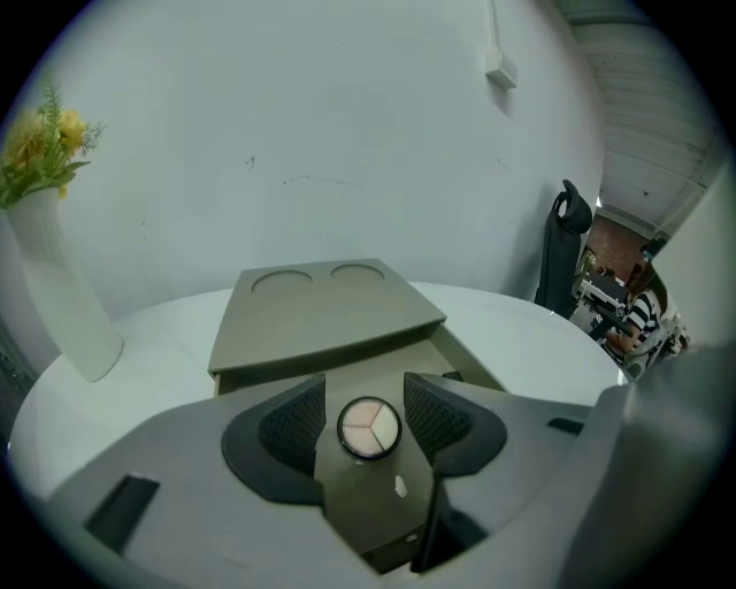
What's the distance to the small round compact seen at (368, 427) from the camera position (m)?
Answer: I'd say 0.107 m.
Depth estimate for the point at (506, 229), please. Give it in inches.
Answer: About 18.5 in from the camera.
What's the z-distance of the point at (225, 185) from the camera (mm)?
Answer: Somewhere near 214 mm.
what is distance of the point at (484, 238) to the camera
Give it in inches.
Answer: 17.9 in, roughly.
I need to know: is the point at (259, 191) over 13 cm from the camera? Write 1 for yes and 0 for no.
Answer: 1
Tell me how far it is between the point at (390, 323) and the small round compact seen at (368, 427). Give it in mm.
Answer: Somewhere around 96 mm.
